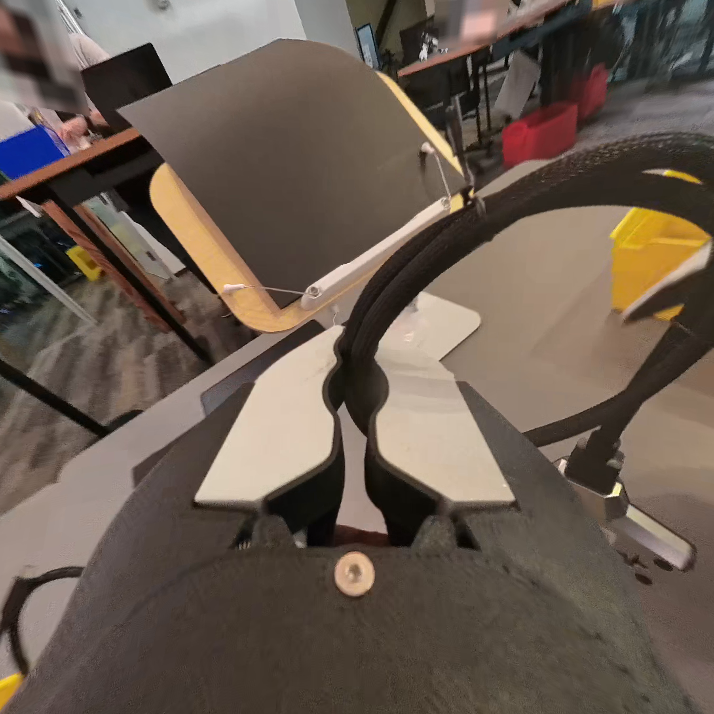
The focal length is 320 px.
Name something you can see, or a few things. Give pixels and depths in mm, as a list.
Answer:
- grey tabletop (511, 269): 525 mm
- white stand (441, 322): 489 mm
- switch (610, 503): 186 mm

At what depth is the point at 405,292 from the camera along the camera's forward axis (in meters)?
0.08

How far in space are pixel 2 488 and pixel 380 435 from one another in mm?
2768

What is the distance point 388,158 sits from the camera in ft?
1.27

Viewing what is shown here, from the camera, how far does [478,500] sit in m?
0.06

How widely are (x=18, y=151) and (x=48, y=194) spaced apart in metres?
0.21

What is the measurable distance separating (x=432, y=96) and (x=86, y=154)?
2.60 metres

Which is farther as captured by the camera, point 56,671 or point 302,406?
point 302,406

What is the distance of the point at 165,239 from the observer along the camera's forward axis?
1622mm

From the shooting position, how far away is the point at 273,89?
0.40 m

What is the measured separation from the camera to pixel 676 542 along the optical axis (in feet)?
0.60

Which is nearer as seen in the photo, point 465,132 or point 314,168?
point 314,168

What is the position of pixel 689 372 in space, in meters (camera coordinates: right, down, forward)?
(0.329, 0.015, 0.316)

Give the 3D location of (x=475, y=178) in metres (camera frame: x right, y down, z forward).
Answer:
(0.976, -1.478, 2.616)

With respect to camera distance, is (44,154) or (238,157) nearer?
(238,157)

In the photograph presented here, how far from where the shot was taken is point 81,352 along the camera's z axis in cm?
297.4

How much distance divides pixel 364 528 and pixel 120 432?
52.2cm

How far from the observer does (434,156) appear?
1.303 feet
